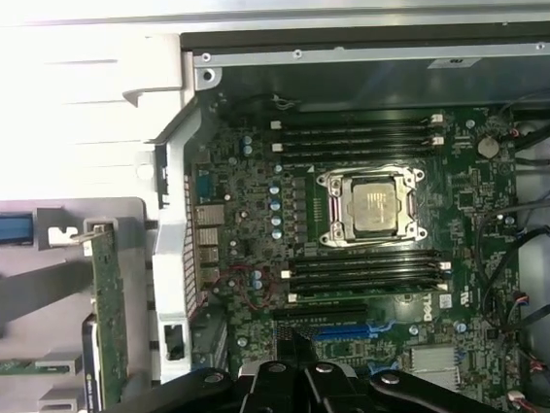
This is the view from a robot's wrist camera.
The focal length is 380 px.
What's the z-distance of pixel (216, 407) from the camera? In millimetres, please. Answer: 92
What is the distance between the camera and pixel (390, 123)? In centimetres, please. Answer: 35.9
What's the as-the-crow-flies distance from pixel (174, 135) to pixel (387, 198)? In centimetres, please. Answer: 21.2
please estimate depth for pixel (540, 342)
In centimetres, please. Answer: 37.8
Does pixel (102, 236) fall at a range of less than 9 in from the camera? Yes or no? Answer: no
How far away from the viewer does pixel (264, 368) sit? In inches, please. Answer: 4.1
